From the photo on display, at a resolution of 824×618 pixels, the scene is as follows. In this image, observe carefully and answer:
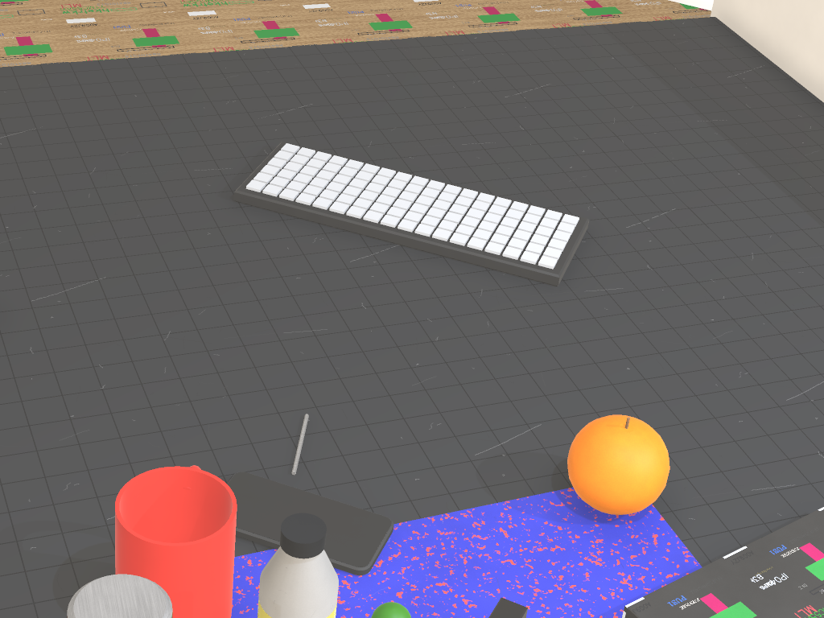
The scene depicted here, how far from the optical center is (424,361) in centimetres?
147.6

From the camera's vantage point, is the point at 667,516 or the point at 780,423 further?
the point at 780,423

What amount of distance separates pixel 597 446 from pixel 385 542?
188mm

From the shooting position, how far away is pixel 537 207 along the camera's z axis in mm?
1706

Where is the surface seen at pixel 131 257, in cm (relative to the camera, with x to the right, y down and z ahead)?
(-27.8, -5.1, 157.4)

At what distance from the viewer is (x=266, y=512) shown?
1265 millimetres

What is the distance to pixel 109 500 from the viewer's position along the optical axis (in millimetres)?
1272

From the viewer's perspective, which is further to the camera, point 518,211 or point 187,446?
point 518,211

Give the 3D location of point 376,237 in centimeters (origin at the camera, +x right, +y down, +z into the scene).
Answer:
(-3.7, -7.4, 164.8)

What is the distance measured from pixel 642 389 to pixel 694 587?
0.291m

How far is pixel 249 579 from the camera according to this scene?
3.977 feet

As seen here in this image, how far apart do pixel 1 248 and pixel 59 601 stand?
0.500 metres

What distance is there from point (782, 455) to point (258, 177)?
0.633 metres

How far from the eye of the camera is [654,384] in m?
1.483

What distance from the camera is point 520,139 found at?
1.872 m

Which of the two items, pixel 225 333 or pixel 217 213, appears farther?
pixel 217 213

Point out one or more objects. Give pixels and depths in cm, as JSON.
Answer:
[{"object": "mug", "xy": [179, 519], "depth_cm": 117.6}]

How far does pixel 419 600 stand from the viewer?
121.2 centimetres
